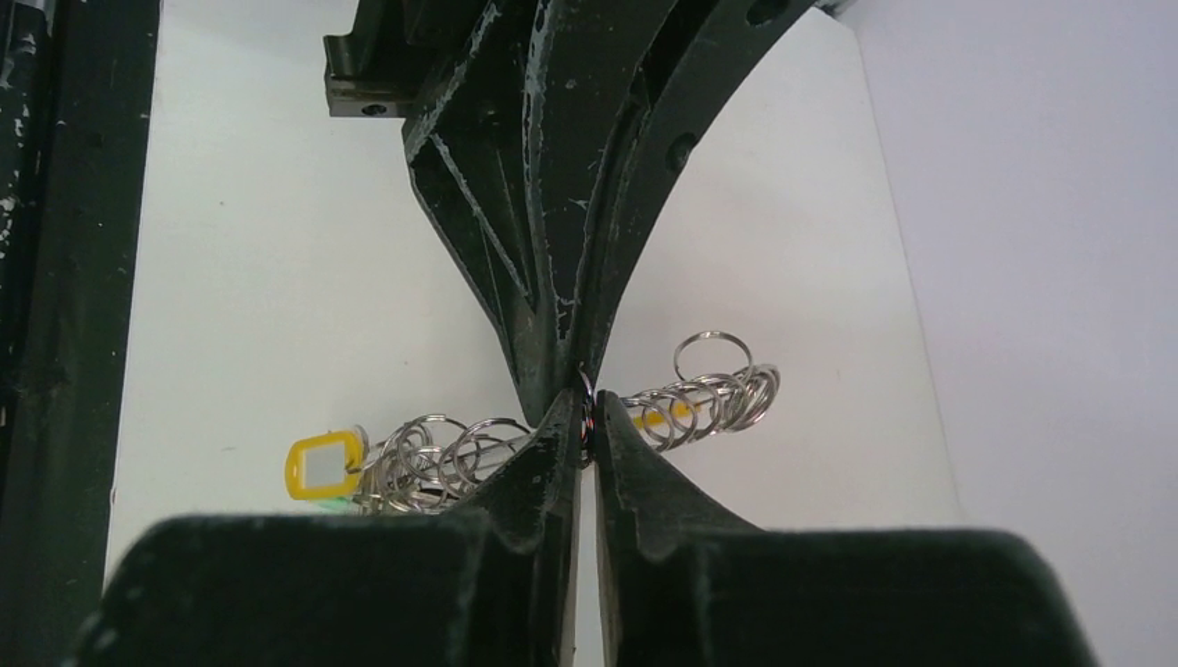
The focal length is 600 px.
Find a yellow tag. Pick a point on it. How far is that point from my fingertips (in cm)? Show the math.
Where the fingertips would meet: pixel (586, 402), depth ≈ 14.9 cm
Yellow tag: pixel (325, 455), depth ≈ 28.8 cm
Forward = object depth - fingertip depth = 28.8 - 14.9 = 13.9 cm
Right of the fingertips ≈ -12.8 cm
Down from the fingertips ≈ 4.1 cm
Straight-line distance = √(forward² + right² + down²) = √(13.9² + (-12.8)² + 4.1²) = 19.3 cm
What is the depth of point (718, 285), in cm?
48.4
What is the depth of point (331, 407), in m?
0.296
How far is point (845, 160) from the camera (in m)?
0.647
